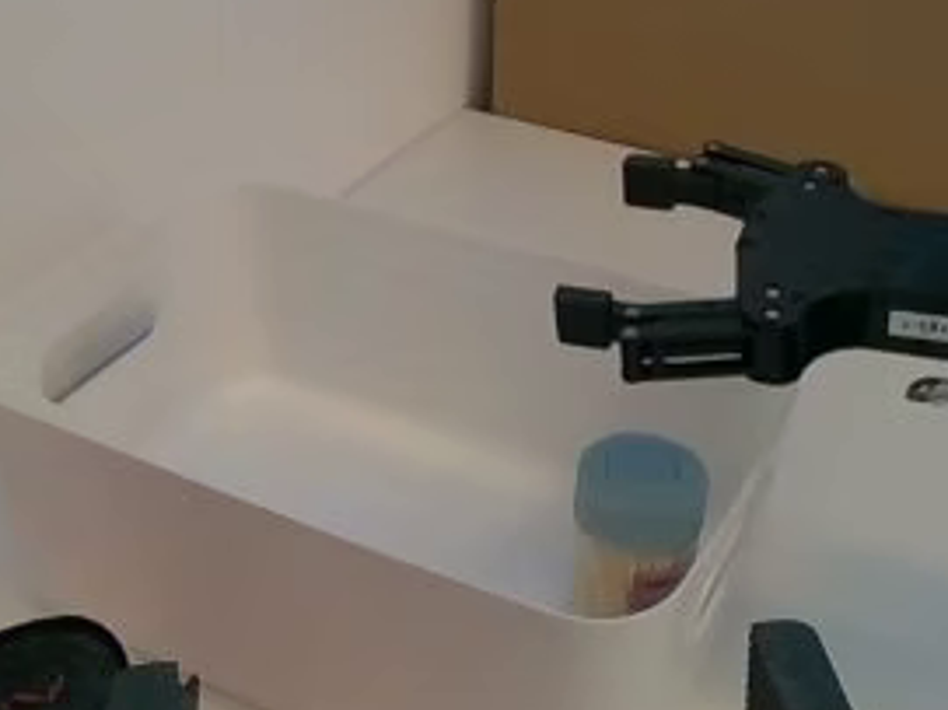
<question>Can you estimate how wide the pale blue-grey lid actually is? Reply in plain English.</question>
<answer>Roughly 4.5 cm.</answer>
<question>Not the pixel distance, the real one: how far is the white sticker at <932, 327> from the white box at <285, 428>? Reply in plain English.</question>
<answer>My estimate is 34.2 cm.</answer>
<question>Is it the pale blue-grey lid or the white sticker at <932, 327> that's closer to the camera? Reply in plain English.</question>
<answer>The white sticker sits closer.</answer>
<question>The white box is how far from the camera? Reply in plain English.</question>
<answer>The white box sits about 66.7 cm away.</answer>
